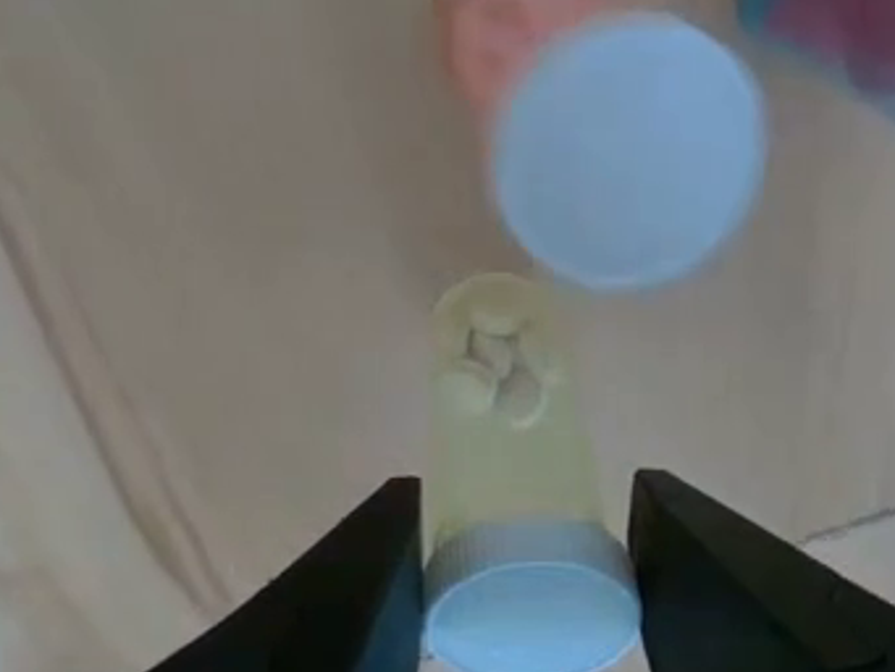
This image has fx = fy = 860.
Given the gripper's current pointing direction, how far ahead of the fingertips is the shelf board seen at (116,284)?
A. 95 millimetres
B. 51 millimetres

A. 95 millimetres

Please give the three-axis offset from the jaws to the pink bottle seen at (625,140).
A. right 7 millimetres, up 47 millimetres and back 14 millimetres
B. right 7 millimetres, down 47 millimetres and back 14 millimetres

A. right 7 millimetres, up 47 millimetres and back 14 millimetres

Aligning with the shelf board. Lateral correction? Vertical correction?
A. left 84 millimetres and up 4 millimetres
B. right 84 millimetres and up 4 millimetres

A. left 84 millimetres and up 4 millimetres

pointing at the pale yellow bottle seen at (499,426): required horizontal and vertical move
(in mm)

left 3 millimetres and up 13 millimetres

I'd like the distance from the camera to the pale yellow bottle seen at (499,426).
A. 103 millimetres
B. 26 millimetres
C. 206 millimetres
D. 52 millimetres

A. 103 millimetres

